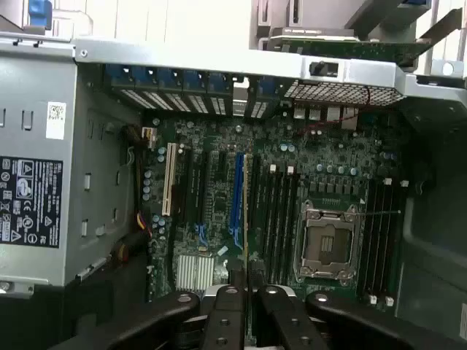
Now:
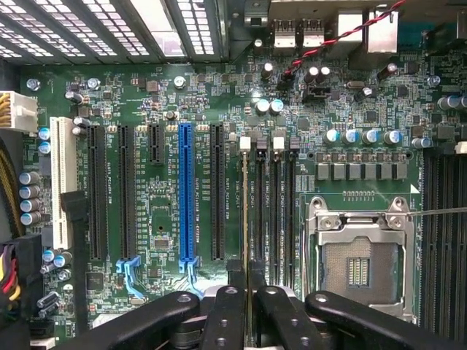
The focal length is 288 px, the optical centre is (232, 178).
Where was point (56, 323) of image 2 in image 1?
[153, 258]
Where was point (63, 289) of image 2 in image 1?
[159, 239]
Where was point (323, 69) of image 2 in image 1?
[318, 131]
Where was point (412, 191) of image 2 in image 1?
[361, 202]
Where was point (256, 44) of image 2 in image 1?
[283, 114]
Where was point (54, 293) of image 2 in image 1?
[154, 240]
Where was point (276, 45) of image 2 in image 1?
[294, 117]
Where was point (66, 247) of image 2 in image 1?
[168, 214]
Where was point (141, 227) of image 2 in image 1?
[208, 208]
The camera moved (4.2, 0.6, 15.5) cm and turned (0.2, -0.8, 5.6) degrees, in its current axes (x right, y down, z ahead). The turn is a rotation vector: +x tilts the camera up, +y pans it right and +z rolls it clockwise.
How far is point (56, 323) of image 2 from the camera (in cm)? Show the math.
In image 1: (153, 258)
Lens distortion: small
With the camera's turn undone = (153, 258) rotated by (-0.2, 0.8, -5.6) degrees = (165, 266)
Disparity in x = 165 − 56 = 109 px
Pixels from centre = 165 − 232 = -67 px
Depth = (focal length × move right − pixels from centre × move ahead) ÷ disparity = (288 × 4.2 − (-67) × 15.5) ÷ 109 = (1209.6 − (-1038.5)) ÷ 109 = 2248.1 ÷ 109 = 20.6 cm
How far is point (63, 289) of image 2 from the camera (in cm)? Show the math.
In image 1: (159, 239)
Lens distortion: small
With the camera's turn undone = (159, 239) rotated by (-0.2, 0.8, -5.6) degrees = (170, 246)
Disparity in x = 170 − 63 = 107 px
Pixels from centre = 170 − 232 = -62 px
Depth = (focal length × move right − pixels from centre × move ahead) ÷ disparity = (288 × 4.2 − (-62) × 15.5) ÷ 107 = (1209.6 − (-961)) ÷ 107 = 2170.6 ÷ 107 = 20.3 cm
